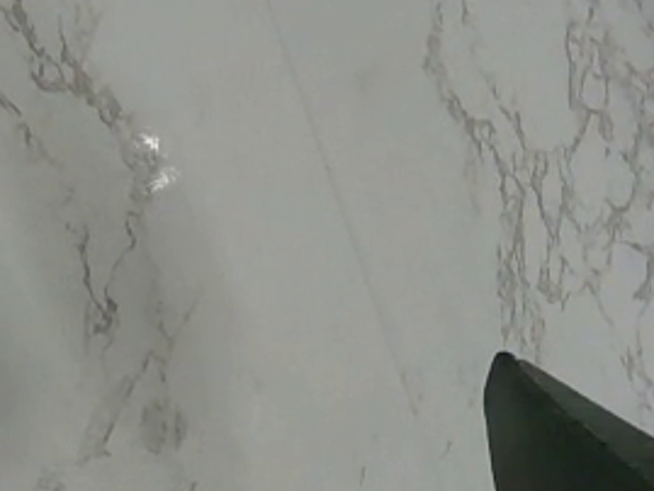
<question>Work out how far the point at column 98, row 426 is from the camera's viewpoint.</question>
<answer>The depth is 21.1 centimetres.</answer>
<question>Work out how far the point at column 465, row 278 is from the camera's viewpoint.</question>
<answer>The depth is 30.3 centimetres.</answer>
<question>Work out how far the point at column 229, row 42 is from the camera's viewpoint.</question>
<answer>The depth is 24.8 centimetres.</answer>
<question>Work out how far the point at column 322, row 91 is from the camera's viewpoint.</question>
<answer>The depth is 26.9 centimetres.</answer>
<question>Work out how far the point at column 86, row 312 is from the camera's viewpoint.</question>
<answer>The depth is 21.2 centimetres.</answer>
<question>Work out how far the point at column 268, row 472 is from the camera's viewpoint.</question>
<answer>The depth is 24.2 centimetres.</answer>
